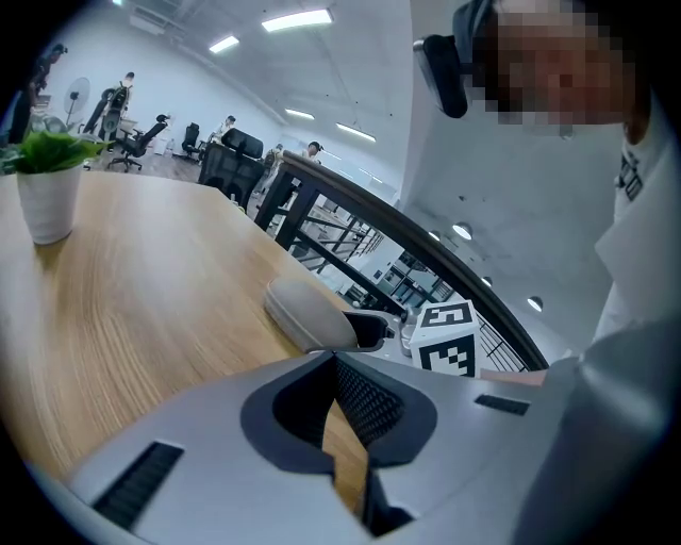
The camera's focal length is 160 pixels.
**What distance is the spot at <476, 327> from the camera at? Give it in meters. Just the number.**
0.113

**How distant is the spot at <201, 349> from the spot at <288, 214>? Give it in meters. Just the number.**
0.551

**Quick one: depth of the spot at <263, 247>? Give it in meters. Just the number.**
0.378

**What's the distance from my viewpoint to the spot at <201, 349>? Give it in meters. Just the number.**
0.121

